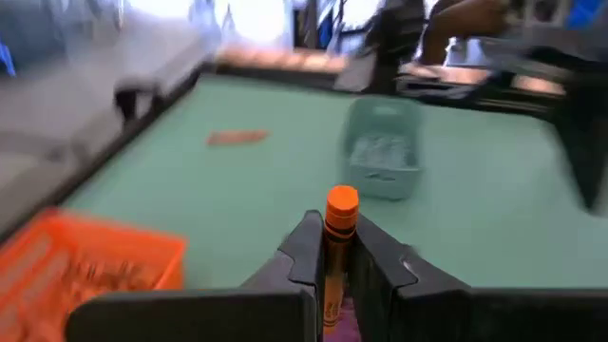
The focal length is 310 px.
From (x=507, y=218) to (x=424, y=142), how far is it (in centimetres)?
16.6

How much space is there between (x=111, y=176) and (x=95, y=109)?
6.606 ft

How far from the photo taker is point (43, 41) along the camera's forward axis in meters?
2.26

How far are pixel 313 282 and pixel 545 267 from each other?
1.185 feet

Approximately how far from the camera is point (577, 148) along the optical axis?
0.697 ft

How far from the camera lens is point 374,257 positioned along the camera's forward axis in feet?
0.23

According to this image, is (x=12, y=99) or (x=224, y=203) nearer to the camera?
(x=224, y=203)

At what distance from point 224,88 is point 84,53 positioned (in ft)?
8.62

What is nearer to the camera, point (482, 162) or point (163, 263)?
point (163, 263)

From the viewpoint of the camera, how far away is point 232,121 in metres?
0.56

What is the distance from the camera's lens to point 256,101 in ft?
2.03

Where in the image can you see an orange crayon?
(338, 228)

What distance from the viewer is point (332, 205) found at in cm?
8.4

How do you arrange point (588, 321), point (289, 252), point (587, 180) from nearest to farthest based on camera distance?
point (588, 321)
point (289, 252)
point (587, 180)

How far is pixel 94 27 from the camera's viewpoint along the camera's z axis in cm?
257.2

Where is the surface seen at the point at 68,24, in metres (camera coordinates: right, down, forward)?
(-1.867, -1.179, 2.390)

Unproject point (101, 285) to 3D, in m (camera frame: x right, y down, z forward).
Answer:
(-0.200, 0.108, 0.296)

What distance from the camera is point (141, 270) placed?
0.30 meters
